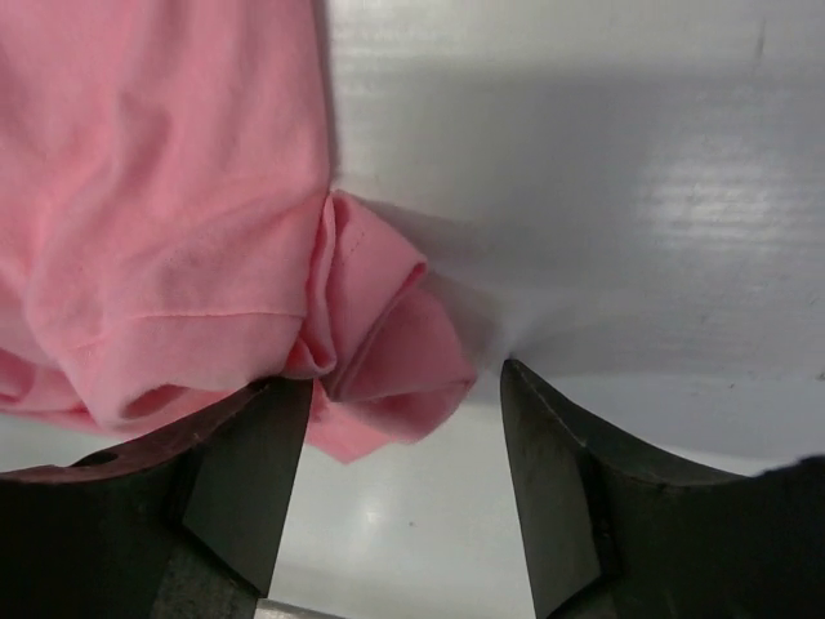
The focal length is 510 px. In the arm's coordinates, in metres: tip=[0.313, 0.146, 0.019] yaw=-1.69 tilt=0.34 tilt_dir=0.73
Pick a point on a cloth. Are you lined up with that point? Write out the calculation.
Cloth: pixel (184, 263)
Going straight down, the gripper lands at: (404, 370)
Offset right in the picture ≈ -0.050 m
Offset up in the picture ≈ 0.039 m
Picture right, in the arm's axes = (cos(yaw), sin(yaw)) = (cos(-1.69), sin(-1.69)) = (-0.119, -0.993)
Picture up, in the arm's axes = (-sin(yaw), cos(yaw)) = (0.993, -0.119)
Move = offset right × picture right + offset up × picture up = -0.050 × (-0.119, -0.993) + 0.039 × (0.993, -0.119) = (0.045, 0.045) m
Goal = tip + move = (0.313, 0.146) + (0.045, 0.045) = (0.358, 0.191) m
Distance to move = √(0.045² + 0.045²) = 0.064 m
Lined up (within 0.02 m)? 0.064 ≥ 0.02, so no
